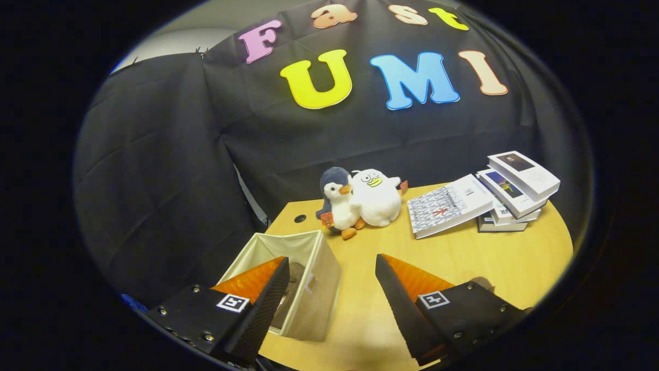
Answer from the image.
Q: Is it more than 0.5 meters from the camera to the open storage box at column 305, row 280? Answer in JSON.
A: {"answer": false}
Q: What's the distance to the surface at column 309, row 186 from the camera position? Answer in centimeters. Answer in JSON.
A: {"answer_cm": 92.8}
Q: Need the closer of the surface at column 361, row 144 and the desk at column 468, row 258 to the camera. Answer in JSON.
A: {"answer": "desk at column 468, row 258"}
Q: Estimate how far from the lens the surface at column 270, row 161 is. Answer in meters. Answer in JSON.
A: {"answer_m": 0.912}
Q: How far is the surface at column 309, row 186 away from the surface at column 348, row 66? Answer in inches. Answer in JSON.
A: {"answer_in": 27.8}
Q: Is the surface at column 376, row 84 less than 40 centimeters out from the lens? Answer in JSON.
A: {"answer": false}
